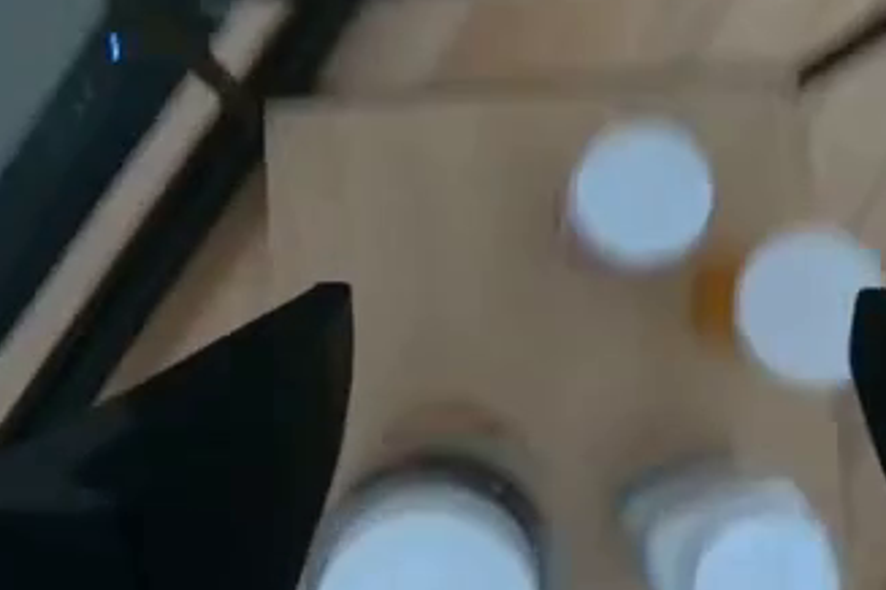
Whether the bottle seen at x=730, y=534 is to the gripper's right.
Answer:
Yes
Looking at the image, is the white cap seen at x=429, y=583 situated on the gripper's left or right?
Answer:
Left
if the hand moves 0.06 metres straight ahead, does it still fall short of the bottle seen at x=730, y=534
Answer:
Yes
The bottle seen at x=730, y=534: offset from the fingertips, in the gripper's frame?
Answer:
Right by 3.9 centimetres, then down by 10.8 centimetres, then forward by 8.5 centimetres
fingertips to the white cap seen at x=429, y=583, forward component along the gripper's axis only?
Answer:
5.2 centimetres
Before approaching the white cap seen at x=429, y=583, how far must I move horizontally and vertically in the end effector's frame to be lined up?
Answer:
Left by 3.4 centimetres, then down by 9.2 centimetres
